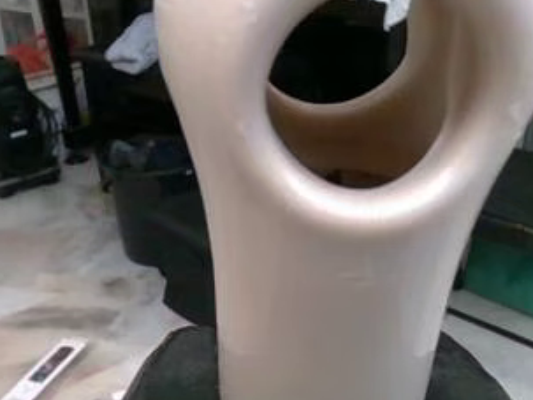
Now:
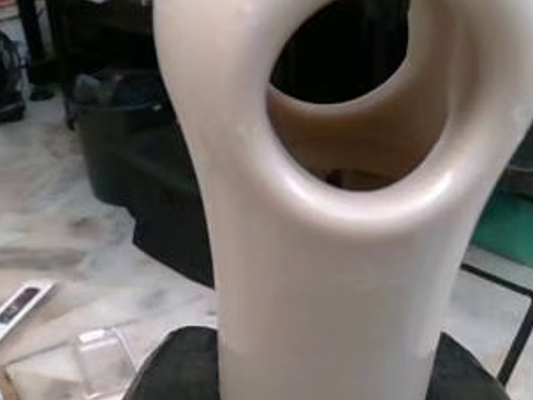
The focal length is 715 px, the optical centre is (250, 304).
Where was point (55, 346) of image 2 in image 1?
out of view
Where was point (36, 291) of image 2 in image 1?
[69, 350]
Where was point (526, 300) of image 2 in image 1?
out of view
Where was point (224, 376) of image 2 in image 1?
on the gripper
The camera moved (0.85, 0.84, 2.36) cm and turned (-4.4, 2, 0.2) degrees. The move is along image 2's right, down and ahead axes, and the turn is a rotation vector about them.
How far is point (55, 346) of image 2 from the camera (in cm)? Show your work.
In image 1: out of view, so can't triangulate
Depth ≈ 136.3 cm
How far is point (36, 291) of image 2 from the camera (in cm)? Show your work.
In image 1: (69, 350)
Lens distortion: small
Corrected for the turn = (69, 350) rotated by (4.4, -2, -0.2) degrees = (43, 296)
Disparity in x = 43 − 36 = 7 px, too small to triangulate
Depth ≈ 145.6 cm
